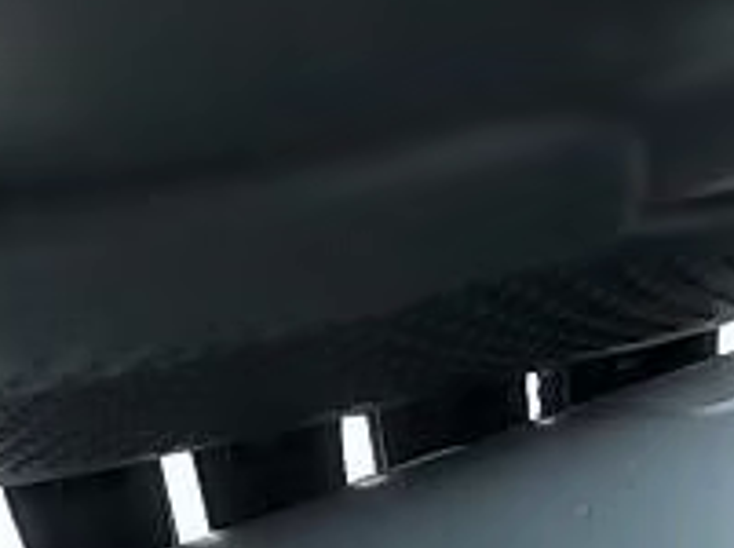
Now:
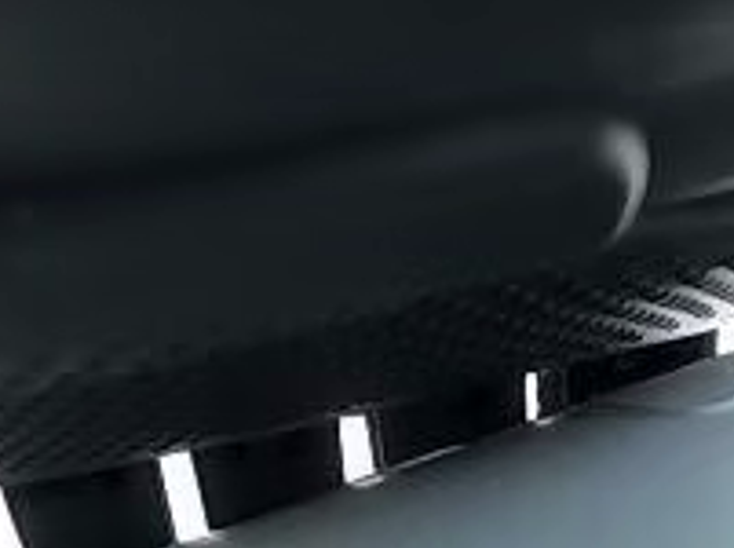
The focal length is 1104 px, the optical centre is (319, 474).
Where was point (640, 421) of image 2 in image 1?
moved
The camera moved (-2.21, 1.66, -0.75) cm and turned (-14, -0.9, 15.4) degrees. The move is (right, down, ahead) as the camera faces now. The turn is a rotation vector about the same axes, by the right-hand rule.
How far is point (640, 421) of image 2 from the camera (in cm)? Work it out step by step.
In image 1: it moved, so can't triangulate
Depth by eye ≈ 8.9 cm
